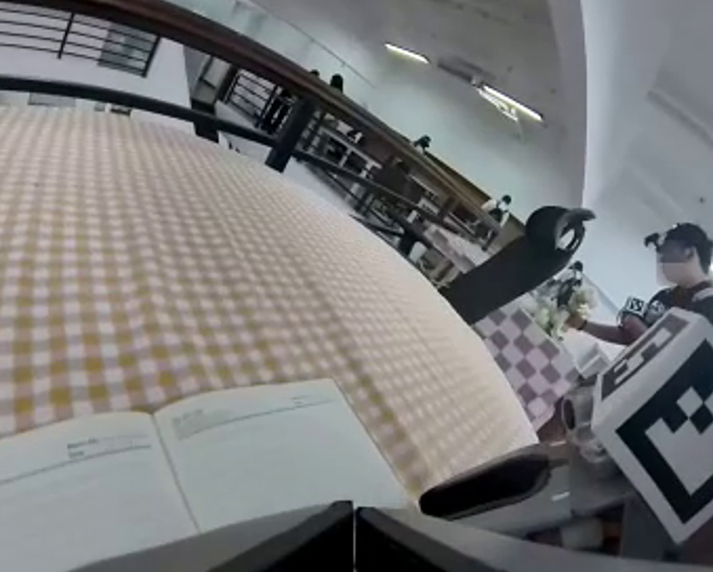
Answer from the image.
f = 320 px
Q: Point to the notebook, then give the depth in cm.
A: <99, 493>, 10cm
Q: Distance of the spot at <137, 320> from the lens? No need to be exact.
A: 21cm
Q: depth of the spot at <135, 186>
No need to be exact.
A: 35cm
